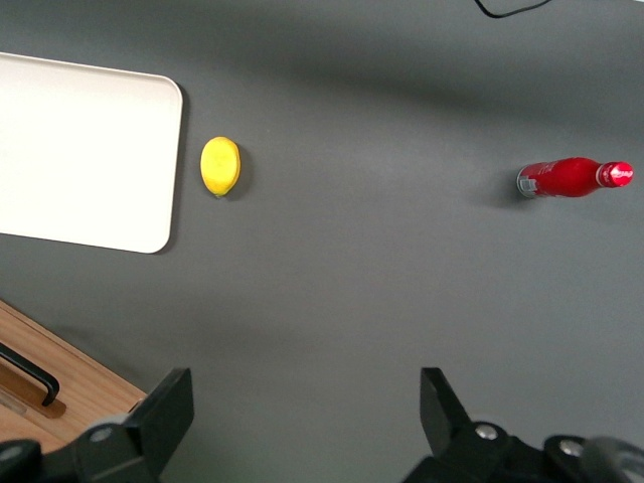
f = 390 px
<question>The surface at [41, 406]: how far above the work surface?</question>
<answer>It's 5.4 inches up.</answer>
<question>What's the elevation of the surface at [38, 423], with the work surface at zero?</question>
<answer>Its height is 6.3 inches.</answer>
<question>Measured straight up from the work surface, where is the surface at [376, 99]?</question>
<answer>Its height is 0.0 inches.</answer>
